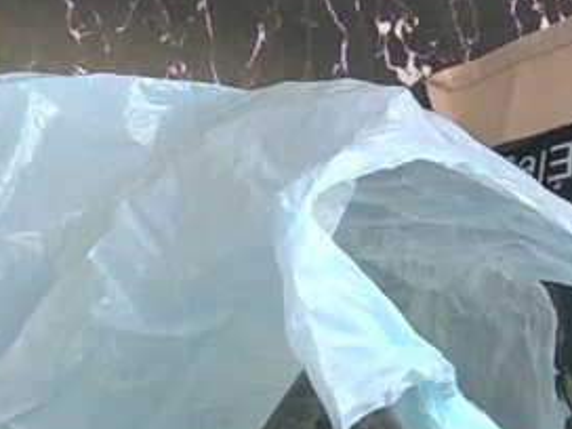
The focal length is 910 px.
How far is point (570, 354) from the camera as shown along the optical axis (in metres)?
0.372

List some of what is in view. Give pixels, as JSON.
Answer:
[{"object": "thin film", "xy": [45, 301]}]

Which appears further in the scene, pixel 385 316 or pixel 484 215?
pixel 484 215

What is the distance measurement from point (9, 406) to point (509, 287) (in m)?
0.112

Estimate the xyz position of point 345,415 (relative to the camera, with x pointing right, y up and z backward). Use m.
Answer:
(0.008, -0.026, -0.116)

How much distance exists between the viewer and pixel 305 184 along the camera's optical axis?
135mm

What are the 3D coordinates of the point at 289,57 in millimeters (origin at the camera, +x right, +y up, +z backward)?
(3, 81, -482)

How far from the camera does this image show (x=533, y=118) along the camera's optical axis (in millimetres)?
457

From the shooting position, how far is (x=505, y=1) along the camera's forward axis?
0.572m

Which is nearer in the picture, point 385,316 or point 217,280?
point 385,316

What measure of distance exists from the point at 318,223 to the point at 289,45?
1.189 ft

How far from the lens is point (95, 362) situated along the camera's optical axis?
0.190 meters

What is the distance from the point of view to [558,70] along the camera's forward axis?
1.471ft

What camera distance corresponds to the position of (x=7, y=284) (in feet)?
0.749

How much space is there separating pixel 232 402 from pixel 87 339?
37 millimetres

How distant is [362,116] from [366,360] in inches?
2.09

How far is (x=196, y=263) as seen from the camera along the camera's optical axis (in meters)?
0.182
